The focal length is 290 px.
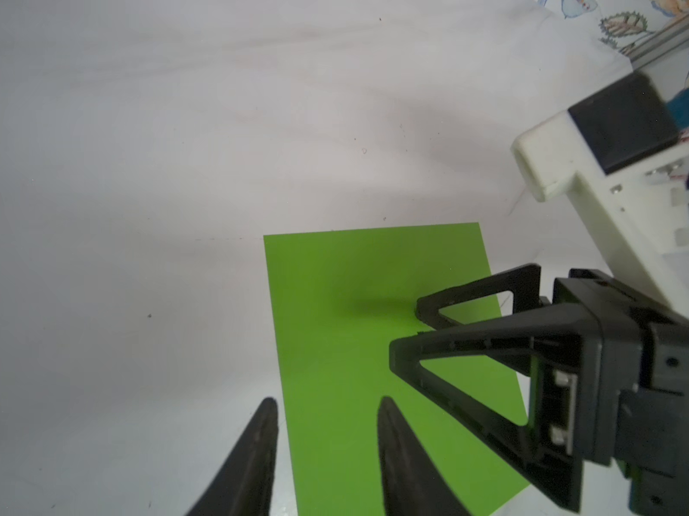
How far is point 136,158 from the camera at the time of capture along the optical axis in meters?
0.150

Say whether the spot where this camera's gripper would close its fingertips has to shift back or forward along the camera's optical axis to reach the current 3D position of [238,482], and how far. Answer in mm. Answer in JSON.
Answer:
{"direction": "back", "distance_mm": 33}

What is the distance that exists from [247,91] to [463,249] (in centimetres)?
20.3

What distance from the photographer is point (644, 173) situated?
0.115 metres

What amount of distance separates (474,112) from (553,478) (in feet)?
0.969

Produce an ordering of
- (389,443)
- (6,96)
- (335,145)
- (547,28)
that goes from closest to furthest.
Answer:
1. (389,443)
2. (6,96)
3. (335,145)
4. (547,28)

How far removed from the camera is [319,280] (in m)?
0.186

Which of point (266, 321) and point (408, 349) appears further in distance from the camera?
point (266, 321)

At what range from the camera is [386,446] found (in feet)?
0.263

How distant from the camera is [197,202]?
16.0cm

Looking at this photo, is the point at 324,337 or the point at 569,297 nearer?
the point at 569,297

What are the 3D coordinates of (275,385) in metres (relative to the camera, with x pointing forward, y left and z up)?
(0.162, 0.039, -0.066)

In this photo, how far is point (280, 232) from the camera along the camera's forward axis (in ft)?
0.593

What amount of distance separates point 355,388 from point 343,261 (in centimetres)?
7.6

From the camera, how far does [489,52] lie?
0.343 m

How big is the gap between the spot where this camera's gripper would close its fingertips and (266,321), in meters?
0.082

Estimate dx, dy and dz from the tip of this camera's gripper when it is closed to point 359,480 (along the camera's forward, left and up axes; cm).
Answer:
(7.9, -1.5, -7.3)

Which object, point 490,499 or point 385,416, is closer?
point 385,416

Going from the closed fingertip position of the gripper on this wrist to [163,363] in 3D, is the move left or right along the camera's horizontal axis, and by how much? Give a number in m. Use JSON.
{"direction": "left", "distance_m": 0.083}

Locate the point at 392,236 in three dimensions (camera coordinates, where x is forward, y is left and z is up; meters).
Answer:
(0.221, -0.036, 0.016)

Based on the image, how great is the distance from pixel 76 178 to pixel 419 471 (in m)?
0.185

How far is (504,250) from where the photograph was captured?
0.279 m

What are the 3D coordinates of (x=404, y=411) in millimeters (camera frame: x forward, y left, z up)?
(197, -39, -95)

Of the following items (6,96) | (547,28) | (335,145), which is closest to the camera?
(6,96)

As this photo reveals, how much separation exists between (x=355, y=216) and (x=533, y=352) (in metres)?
0.131

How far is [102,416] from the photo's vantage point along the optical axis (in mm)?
125

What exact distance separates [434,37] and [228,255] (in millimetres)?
297
